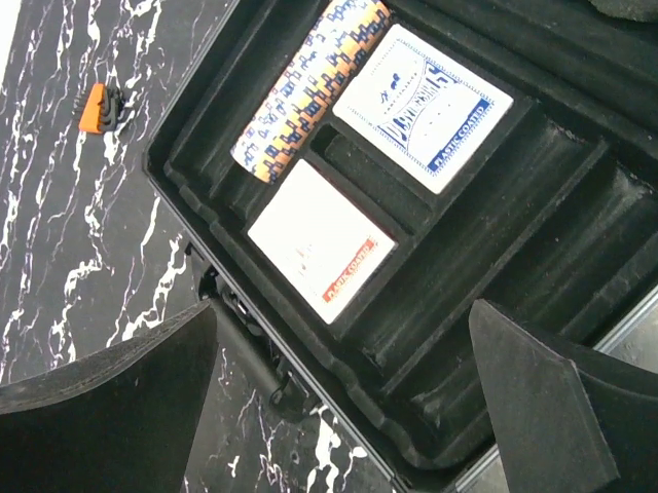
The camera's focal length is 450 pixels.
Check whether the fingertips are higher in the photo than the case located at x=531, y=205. No.
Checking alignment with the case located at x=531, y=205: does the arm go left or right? My answer: right.
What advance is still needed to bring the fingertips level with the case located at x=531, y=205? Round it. Around 0.09 m to go.
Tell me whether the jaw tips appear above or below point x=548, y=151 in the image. In the image, the jaw tips are below point x=548, y=151.
